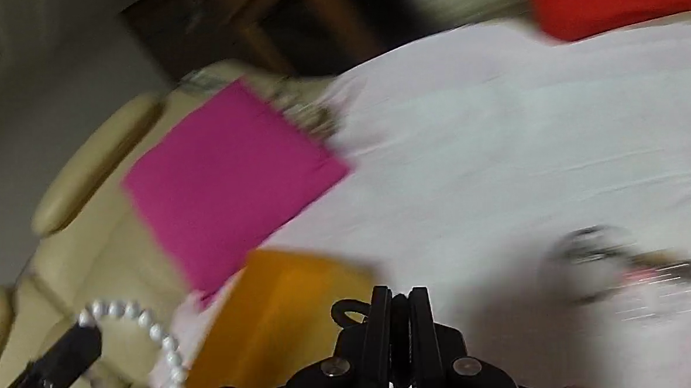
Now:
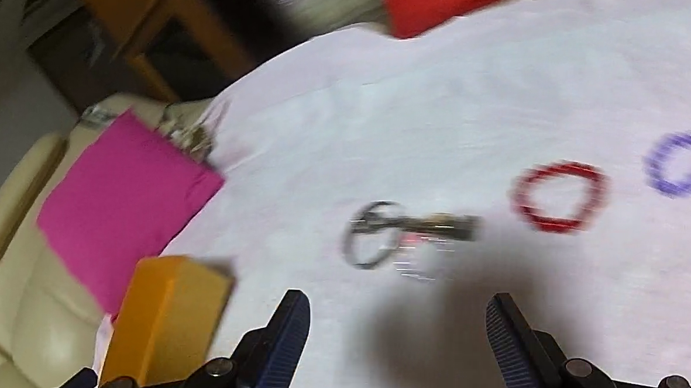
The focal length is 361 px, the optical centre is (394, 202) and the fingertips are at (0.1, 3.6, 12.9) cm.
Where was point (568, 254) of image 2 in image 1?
out of view
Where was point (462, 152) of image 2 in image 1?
[676, 184]
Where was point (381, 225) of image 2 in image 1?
[603, 253]
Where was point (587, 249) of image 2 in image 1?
out of view
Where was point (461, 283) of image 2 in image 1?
out of view
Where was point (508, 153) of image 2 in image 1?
out of view
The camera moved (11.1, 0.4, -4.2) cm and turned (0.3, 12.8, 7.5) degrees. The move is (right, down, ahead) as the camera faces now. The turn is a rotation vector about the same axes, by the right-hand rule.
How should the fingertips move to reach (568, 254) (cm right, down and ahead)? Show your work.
Same point in image 1: out of view, so can't triangulate
Estimated depth ≈ 20.7 cm
Right of the camera ≈ 10.9 cm
Down from the camera ≈ 3.3 cm
Offset = (right, down, depth) - fingertips = (10.9, 3.3, 20.7) - (0.1, 3.6, 12.9) = (10.8, -0.3, 7.8) cm
Between the fingers? no
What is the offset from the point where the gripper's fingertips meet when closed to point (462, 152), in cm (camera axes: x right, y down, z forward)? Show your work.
Same point in image 1: (676, 184)
Lens distortion: too large to triangulate
Estimated depth ≈ 31.8 cm
Right of the camera = (x - centre x) * depth / focal length = (462 - 394) * 31.8 / 361 = 6.0 cm
Down from the camera = (y - centre y) * depth / focal length = (152 - 202) * 31.8 / 361 = -4.4 cm
Offset = (right, down, depth) - fingertips = (6.0, -4.4, 31.8) - (0.1, 3.6, 12.9) = (5.9, -8.0, 18.9) cm
Between the fingers? no
